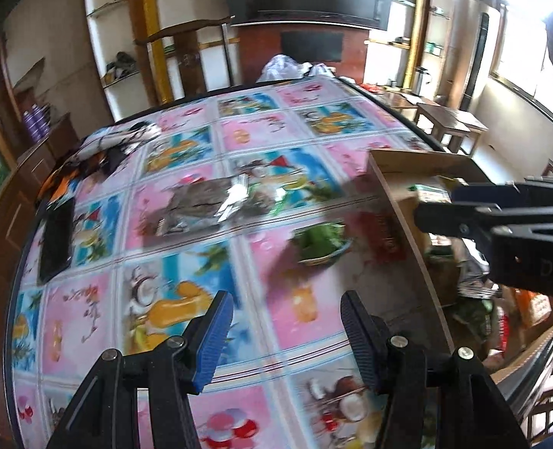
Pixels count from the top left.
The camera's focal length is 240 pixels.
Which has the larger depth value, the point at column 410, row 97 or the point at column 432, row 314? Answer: the point at column 410, row 97
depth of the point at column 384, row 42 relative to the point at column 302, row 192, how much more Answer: about 118.9 cm
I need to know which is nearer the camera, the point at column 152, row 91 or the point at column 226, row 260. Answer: the point at column 226, row 260
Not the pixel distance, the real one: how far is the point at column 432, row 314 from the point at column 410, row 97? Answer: about 227.2 cm
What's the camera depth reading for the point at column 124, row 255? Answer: about 23.9 cm
